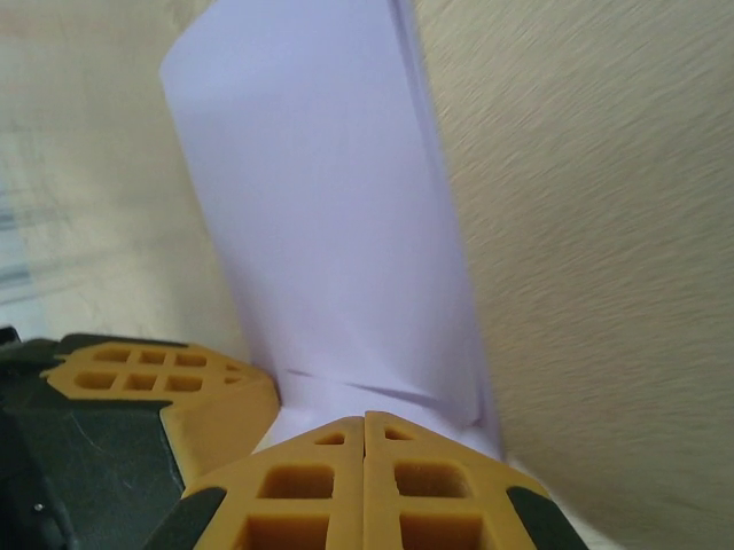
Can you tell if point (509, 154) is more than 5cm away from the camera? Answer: Yes
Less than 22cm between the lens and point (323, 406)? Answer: Yes
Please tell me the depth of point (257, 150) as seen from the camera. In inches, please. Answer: Approx. 5.0in
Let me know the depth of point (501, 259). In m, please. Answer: Approx. 0.081m
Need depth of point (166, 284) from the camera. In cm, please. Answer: Approx. 20.6cm
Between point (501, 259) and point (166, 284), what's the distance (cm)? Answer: Approx. 17.0cm
